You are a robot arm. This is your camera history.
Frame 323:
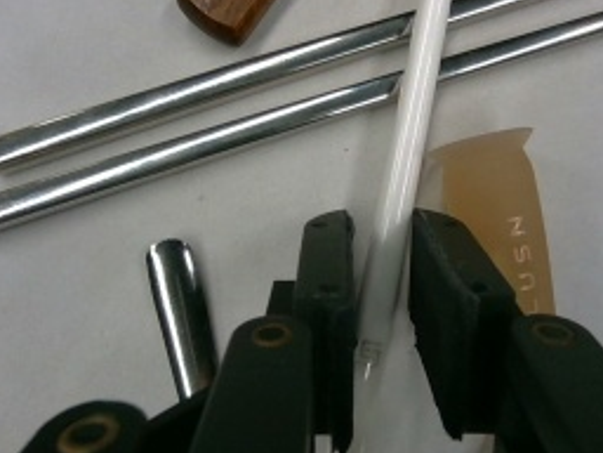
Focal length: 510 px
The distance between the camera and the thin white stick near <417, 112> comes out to 10.8 cm.
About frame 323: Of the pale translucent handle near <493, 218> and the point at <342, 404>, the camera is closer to the point at <342, 404>.
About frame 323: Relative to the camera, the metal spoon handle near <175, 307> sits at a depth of 10.8 cm.
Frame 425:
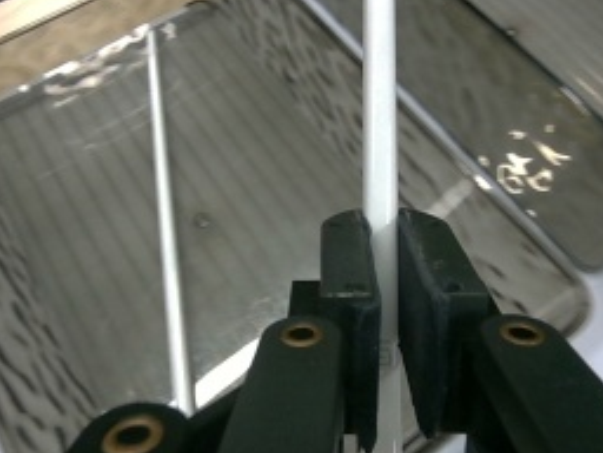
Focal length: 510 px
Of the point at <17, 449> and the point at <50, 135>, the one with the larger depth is the point at <50, 135>.
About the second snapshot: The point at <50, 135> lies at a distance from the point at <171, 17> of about 9.6 cm.
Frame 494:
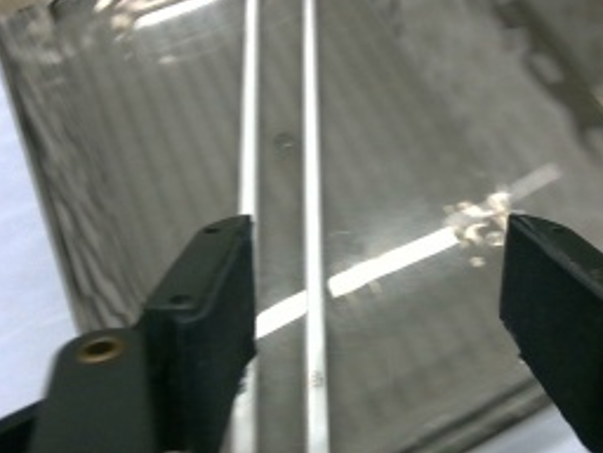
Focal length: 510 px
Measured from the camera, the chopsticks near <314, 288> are 19.7 cm away.
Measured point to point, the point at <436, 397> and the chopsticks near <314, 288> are 6.0 cm apart.
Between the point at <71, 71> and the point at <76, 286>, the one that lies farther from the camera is the point at <71, 71>.
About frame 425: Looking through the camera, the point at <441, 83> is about 23.6 cm away.
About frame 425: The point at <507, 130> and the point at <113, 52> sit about 21.6 cm from each other.
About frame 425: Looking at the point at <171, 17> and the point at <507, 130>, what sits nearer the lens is the point at <507, 130>.
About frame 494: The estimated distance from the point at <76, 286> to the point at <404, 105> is 16.0 cm.
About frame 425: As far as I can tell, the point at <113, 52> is 29.1 cm from the camera.
